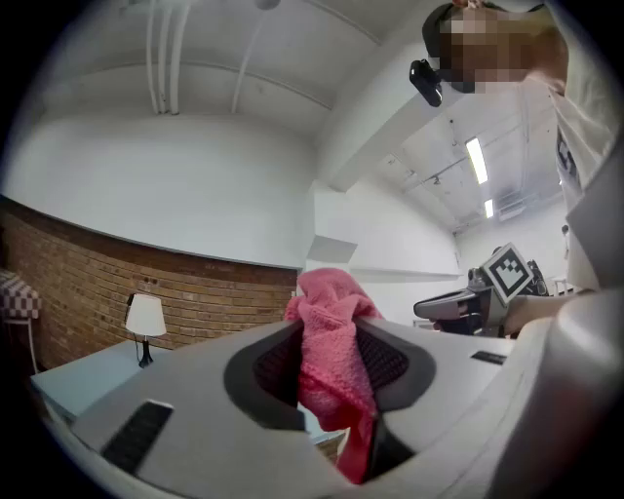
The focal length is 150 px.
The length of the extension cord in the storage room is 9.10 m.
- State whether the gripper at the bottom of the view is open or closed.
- Closed on an item
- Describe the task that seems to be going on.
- Picking up or moving a cloth
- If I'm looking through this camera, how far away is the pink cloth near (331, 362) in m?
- The camera is 0.08 meters from the pink cloth near (331, 362).
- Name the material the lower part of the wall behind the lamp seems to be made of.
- Brick
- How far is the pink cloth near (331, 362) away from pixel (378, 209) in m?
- roughly 2.05 meters
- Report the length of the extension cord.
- The extension cord is 9.10 m long.
